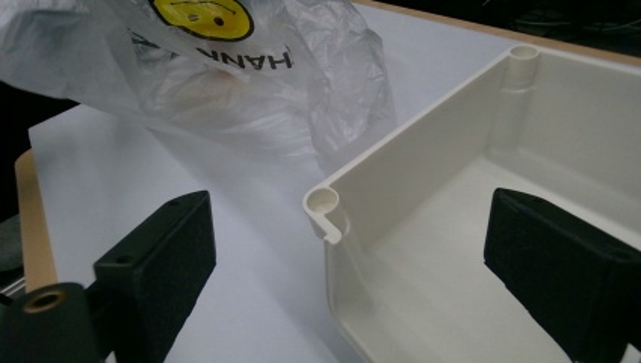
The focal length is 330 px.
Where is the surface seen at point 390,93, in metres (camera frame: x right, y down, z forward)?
(0.076, -0.094, 0.352)

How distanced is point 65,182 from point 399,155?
0.369m

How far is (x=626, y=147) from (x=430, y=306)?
0.518ft

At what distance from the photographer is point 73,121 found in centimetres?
44.9

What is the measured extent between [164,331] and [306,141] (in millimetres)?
267

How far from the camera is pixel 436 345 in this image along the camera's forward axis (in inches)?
7.30

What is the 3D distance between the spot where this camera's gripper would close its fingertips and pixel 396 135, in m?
0.092

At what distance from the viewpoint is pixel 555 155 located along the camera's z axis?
24.0 centimetres

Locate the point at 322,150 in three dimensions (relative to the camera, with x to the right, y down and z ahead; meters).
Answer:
(0.003, -0.029, 0.311)

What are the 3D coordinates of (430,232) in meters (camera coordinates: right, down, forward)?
(0.077, 0.036, 0.231)

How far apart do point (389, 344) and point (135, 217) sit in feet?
0.816

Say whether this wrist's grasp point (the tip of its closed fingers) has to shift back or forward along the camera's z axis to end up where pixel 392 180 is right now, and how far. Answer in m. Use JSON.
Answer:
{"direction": "forward", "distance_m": 0.095}

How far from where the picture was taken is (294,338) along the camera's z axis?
0.205 meters

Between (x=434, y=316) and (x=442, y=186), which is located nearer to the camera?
(x=434, y=316)

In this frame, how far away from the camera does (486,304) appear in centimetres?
19.4

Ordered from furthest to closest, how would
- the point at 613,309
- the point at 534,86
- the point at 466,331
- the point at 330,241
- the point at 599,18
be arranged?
the point at 599,18, the point at 534,86, the point at 466,331, the point at 330,241, the point at 613,309

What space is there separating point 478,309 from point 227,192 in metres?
0.218

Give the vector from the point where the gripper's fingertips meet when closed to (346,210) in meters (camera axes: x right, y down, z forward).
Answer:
(0.007, 0.011, 0.081)

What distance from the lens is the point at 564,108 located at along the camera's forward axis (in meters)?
0.220

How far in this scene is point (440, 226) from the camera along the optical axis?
23.3cm

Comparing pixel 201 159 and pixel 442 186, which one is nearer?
pixel 442 186

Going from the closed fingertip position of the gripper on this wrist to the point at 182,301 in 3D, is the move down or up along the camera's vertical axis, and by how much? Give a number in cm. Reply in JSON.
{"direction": "down", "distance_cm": 2.1}

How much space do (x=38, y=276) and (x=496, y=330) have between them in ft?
1.164

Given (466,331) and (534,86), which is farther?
(534,86)

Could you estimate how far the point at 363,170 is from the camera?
0.186 m

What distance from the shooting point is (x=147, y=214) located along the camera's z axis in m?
0.304

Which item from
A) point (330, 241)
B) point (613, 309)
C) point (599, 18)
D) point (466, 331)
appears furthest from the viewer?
point (599, 18)
